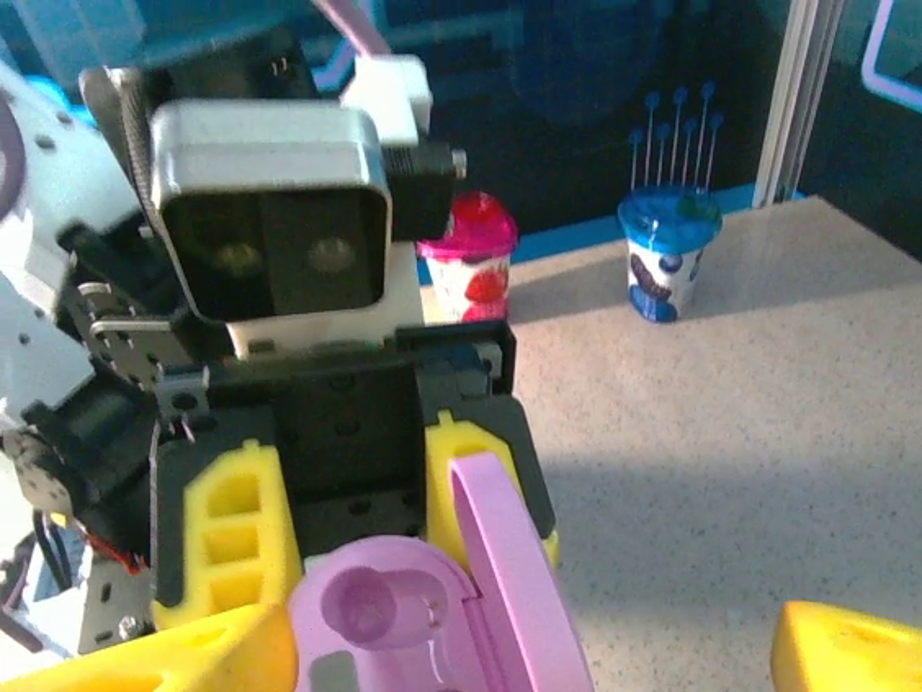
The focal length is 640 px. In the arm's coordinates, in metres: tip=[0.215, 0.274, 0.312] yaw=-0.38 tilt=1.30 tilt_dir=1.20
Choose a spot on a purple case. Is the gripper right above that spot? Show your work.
Purple case: pixel (453, 653)
Going straight down, the gripper lands at: (533, 637)
Offset right in the image ~ -0.015 m
Offset up in the image ~ 0.011 m (measured in the arm's xy plane; from this camera angle, the point appears below the landing spot)
Image right, in the arm's axes = (cos(yaw), sin(yaw)) = (cos(-0.38), sin(-0.38)) = (0.929, -0.371)
Image up, in the arm's axes = (-sin(yaw), cos(yaw)) = (0.371, 0.929)
Move = offset right * image right + offset up * image up = -0.015 * (0.929, -0.371) + 0.011 * (0.371, 0.929) = (-0.010, 0.016) m
Goal = tip + move = (0.215, 0.274) + (-0.010, 0.016) = (0.205, 0.290) m
Distance to move = sqrt((-0.010)**2 + 0.016**2) = 0.019 m
Lined up (within 0.02 m)? 0.019 < 0.02, so yes
